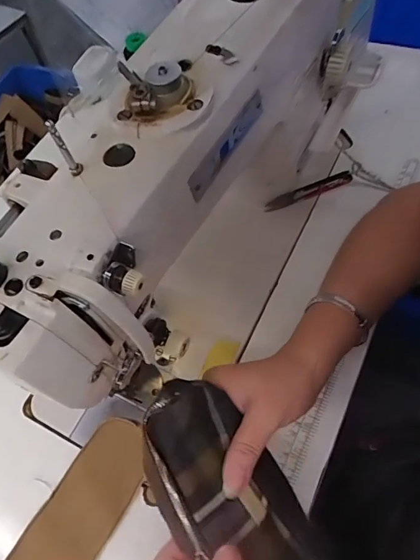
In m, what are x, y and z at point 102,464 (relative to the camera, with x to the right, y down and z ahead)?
(-0.101, 0.173, 0.397)

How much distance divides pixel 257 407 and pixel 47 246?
177mm

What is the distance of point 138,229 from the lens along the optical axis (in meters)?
0.272

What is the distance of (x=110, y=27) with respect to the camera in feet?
1.931

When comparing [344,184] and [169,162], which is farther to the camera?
[344,184]

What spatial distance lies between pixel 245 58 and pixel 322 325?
0.220 m

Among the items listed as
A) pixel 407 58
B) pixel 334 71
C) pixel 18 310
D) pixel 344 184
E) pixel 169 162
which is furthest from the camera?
pixel 407 58

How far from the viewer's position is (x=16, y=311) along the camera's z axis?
23.7 cm

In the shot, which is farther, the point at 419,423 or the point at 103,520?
the point at 419,423

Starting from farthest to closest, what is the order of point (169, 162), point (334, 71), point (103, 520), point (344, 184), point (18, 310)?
point (344, 184) → point (334, 71) → point (103, 520) → point (169, 162) → point (18, 310)

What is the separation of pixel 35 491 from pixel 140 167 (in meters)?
0.318

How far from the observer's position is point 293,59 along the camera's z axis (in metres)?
0.377

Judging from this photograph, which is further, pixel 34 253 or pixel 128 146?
pixel 128 146

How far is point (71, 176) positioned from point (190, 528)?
24.1 centimetres

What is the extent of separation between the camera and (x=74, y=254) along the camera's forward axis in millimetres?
251

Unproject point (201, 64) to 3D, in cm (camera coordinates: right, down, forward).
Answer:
(-0.6, -16.0, 31.7)

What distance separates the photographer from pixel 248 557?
10.92 inches

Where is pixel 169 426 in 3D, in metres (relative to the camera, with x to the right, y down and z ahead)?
(-0.027, 0.097, 0.282)

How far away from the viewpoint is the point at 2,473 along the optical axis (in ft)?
1.342

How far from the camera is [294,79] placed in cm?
38.8

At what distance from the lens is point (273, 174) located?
0.474 m

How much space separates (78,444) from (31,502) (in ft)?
0.206

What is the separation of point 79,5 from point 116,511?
61.1cm
